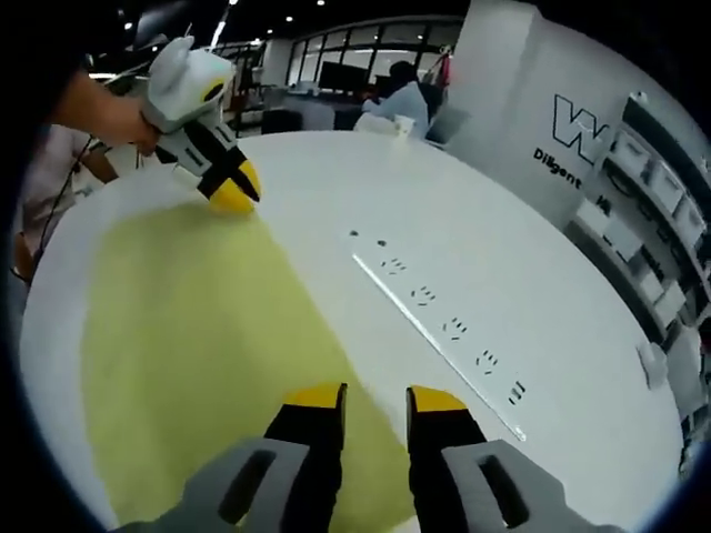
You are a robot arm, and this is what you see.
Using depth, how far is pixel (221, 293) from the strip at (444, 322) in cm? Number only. 18.6
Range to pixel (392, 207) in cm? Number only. 31.6
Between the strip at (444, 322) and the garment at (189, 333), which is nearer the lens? garment
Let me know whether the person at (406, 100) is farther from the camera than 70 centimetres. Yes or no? yes
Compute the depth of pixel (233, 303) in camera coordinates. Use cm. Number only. 15.5
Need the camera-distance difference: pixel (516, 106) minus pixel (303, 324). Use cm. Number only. 125.7
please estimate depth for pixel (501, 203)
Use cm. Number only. 47.4
